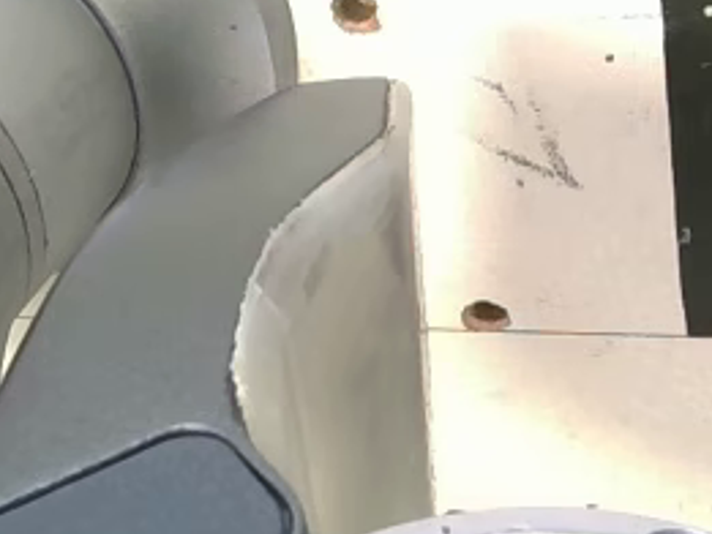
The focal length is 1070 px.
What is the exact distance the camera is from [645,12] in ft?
0.558

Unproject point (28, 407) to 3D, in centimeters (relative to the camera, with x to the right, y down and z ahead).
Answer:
(-2.4, 1.0, 8.0)

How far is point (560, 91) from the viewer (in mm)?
183

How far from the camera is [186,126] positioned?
0.608 feet

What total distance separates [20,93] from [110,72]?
0.065 ft

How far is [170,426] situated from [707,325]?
0.501 ft

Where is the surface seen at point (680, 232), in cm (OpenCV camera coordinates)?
(6.0, -0.6, 19.4)

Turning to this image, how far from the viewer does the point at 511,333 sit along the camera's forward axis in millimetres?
220

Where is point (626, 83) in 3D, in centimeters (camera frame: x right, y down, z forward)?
(4.6, -3.1, 17.9)

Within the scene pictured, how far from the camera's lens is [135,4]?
0.565 feet

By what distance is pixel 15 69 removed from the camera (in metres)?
0.158

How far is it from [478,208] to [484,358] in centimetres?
3.9

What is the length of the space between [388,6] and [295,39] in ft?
0.061

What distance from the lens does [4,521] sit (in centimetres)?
7.2

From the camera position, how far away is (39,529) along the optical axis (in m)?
0.071

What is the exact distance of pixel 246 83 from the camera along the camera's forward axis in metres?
0.184
